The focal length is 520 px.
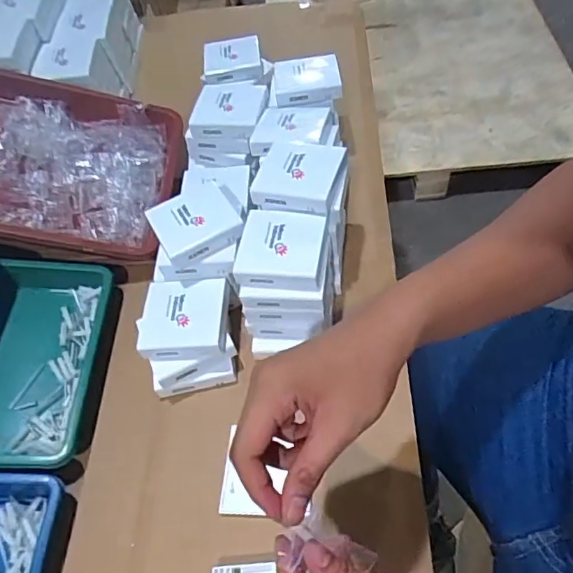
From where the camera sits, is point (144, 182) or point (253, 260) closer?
point (253, 260)

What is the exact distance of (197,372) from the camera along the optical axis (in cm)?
55.2

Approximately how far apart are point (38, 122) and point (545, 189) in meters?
0.617

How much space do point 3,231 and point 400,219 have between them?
121.0 centimetres

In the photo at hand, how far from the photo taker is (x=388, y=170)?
5.072 ft

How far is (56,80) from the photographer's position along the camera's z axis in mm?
723

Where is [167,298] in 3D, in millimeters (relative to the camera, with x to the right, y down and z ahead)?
(-127, 13, 573)

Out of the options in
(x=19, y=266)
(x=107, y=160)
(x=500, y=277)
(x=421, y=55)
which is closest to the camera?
(x=500, y=277)

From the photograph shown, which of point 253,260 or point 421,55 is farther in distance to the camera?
point 421,55

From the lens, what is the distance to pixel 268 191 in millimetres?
547

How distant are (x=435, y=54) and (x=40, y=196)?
1.640m

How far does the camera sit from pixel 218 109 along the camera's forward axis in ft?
2.145

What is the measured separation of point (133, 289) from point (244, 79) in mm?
362

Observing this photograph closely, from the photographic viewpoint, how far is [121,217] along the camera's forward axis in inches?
27.49

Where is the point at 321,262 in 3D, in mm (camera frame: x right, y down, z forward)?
(35, -24, 523)

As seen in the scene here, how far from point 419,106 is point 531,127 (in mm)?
362

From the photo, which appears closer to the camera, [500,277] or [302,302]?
[500,277]

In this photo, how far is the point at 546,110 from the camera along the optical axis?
5.498 feet

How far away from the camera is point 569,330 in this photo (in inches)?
19.08

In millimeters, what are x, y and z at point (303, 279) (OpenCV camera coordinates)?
(18, -7, 514)

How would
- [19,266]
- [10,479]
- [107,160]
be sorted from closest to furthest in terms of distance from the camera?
[10,479]
[19,266]
[107,160]

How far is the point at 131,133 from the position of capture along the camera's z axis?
29.36 inches

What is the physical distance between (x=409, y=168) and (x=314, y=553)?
140.3 cm
